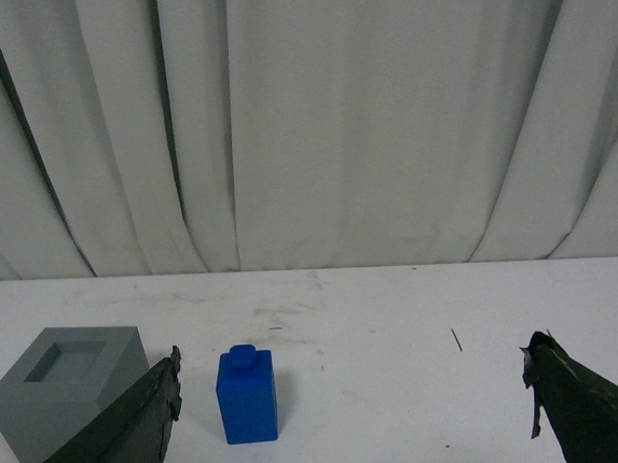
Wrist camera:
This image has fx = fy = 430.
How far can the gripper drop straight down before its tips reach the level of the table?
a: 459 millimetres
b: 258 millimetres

b

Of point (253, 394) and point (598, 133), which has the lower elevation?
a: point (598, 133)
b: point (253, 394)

b

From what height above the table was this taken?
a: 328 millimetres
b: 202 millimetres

a

